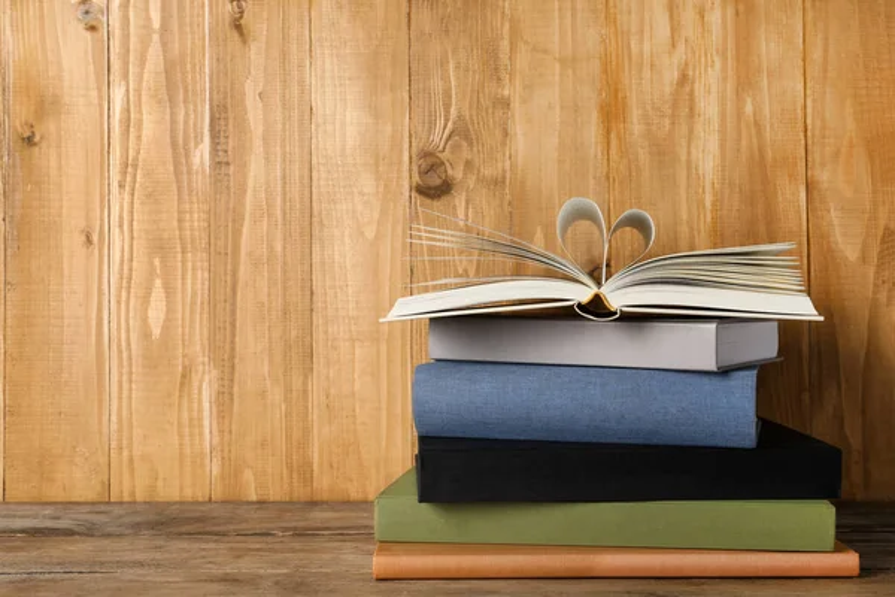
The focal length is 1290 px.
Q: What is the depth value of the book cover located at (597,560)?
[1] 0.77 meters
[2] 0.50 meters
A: [1] 0.77 meters
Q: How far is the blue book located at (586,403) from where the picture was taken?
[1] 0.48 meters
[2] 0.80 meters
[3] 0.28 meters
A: [2] 0.80 meters
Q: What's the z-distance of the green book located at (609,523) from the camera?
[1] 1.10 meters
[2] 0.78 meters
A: [2] 0.78 meters
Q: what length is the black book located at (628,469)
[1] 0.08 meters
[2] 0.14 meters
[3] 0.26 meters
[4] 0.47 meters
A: [3] 0.26 meters
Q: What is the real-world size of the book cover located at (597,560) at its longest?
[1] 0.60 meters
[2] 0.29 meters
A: [2] 0.29 meters
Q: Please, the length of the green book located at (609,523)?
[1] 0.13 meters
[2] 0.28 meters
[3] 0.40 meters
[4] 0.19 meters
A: [2] 0.28 meters
